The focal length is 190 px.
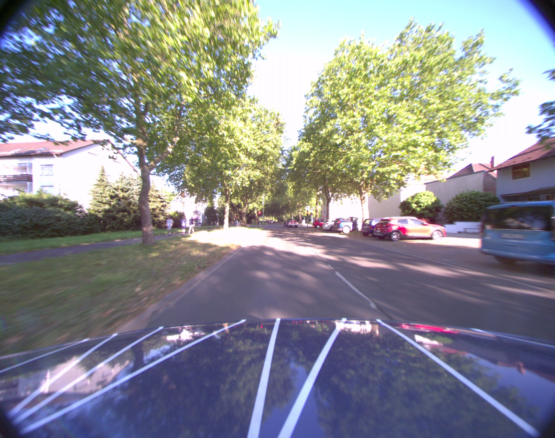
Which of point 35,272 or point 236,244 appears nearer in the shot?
point 35,272

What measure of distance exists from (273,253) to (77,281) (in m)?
6.70

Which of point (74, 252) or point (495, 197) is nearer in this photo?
point (74, 252)

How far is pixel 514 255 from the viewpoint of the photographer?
491 cm

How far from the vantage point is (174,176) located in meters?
23.5

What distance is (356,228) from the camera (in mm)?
19044

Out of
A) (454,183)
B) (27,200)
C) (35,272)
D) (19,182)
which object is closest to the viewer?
(35,272)

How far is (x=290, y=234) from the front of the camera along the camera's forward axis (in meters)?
21.0

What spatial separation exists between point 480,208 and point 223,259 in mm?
24044

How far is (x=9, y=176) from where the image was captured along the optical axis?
25062 millimetres

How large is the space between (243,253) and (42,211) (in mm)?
20782

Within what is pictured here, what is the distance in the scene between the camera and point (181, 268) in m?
6.45

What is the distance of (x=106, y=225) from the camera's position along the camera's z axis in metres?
25.4

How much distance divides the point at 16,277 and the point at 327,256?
9697 millimetres

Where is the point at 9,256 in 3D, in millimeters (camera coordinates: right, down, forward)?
(-10981, 1442, 7939)

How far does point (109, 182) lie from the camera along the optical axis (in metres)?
26.3

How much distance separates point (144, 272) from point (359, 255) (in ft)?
26.4

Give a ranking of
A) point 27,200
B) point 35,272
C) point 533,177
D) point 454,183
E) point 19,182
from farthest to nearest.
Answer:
point 19,182, point 454,183, point 27,200, point 533,177, point 35,272

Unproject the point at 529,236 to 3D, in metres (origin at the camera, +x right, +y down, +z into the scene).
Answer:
(6.06, 0.38, 4.70)

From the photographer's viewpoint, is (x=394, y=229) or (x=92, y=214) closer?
(x=394, y=229)

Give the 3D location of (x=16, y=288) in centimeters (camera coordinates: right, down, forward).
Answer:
(-569, 146, 423)

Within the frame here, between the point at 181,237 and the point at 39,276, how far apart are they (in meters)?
11.3

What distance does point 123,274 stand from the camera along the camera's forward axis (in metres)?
5.55
